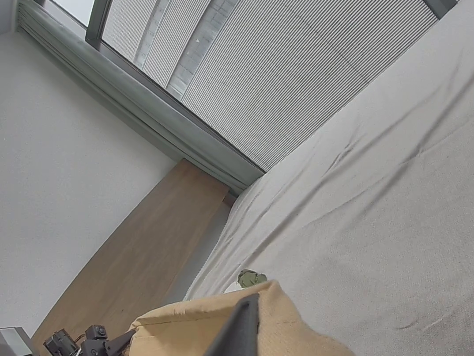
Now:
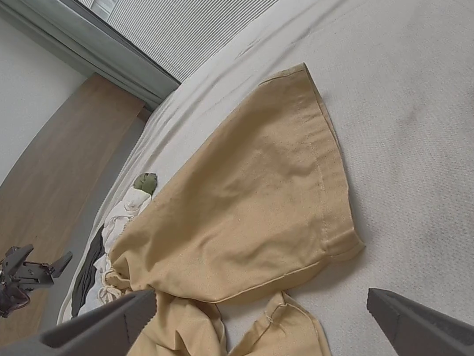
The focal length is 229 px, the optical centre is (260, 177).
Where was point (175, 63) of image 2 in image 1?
[259, 152]
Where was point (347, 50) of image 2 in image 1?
[467, 182]
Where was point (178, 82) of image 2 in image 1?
[262, 171]
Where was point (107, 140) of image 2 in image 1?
[195, 223]
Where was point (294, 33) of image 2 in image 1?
[399, 146]
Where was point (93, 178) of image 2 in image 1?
[182, 259]
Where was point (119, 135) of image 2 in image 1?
[207, 218]
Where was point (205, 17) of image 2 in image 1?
[288, 110]
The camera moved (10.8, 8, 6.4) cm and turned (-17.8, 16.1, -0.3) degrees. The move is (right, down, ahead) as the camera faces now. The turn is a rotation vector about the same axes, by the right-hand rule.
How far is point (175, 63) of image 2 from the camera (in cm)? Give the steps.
Same point in image 1: (259, 152)
Lens distortion: too large to triangulate
Depth ≈ 123.9 cm
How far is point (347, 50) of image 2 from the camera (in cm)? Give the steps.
Same point in image 1: (467, 182)
Lens distortion: too large to triangulate
Depth ≈ 26.6 cm
